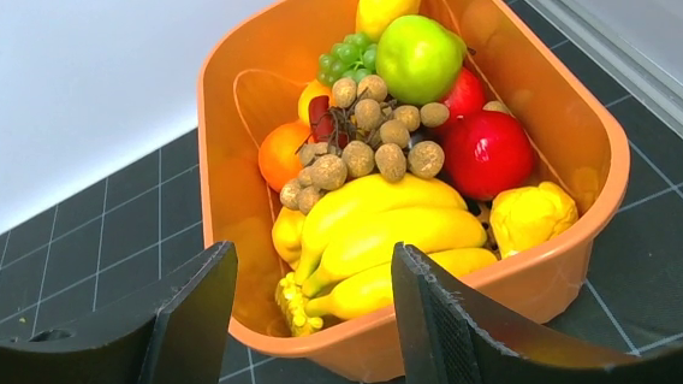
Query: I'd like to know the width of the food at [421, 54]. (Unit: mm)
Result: Best guess: 71 mm.
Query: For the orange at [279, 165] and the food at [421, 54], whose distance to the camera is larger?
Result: The orange is the more distant one.
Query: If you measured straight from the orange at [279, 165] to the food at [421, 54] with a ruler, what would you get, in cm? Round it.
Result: About 18 cm apart.
